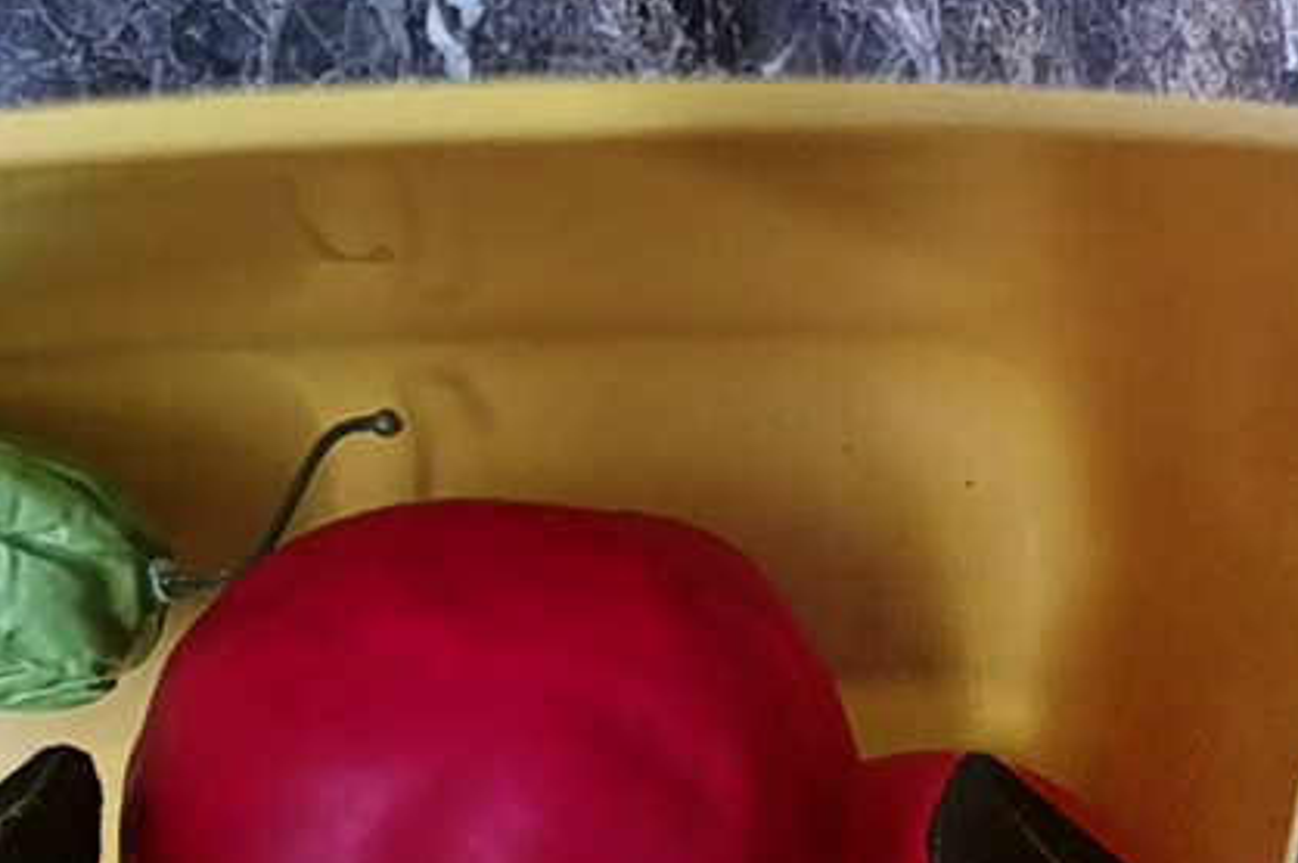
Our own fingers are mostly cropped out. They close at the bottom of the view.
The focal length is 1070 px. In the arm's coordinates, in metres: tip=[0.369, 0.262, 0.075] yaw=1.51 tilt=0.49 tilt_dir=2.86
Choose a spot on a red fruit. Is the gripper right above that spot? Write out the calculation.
Red fruit: at (485, 765)
Going straight down, the gripper lands at: (518, 823)
Error right in the picture: about -0.005 m
Error up in the picture: about 0.014 m
Picture right, in the arm's axes = (cos(yaw), sin(yaw)) = (cos(1.51), sin(1.51)) = (0.061, 0.998)
Picture up, in the arm's axes = (-sin(yaw), cos(yaw)) = (-0.998, 0.061)
Move = error right * picture right + error up * picture up = -0.005 * (0.061, 0.998) + 0.014 * (-0.998, 0.061) = (-0.014, -0.004) m
Target = tip + move = (0.369, 0.262) + (-0.014, -0.004) = (0.355, 0.258) m
Distance to move = sqrt((-0.014)^2 + (-0.004)^2) = 0.015 m
Lined up (within 0.02 m)? 0.015 < 0.02, so yes
